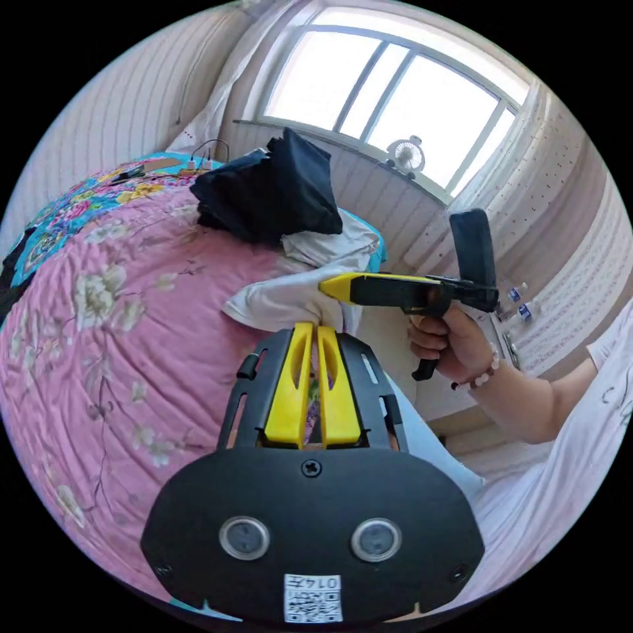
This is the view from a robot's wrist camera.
Input: please estimate depth for the spot at pixel 390,259
Roughly is fine. Say it as you would aloud.
Output: One hundred fifty-two centimetres
Input: Estimate how far the spot at pixel 390,370 lies from the spot at pixel 175,256 in the physical scene. Roughly is fine. Say it as you would aloud.
Output: One hundred thirty-four centimetres
Input: Estimate how far from the lens the spot at pixel 408,204 is. Roughly is fine. Say it as you would aloud.
Output: One hundred sixteen centimetres
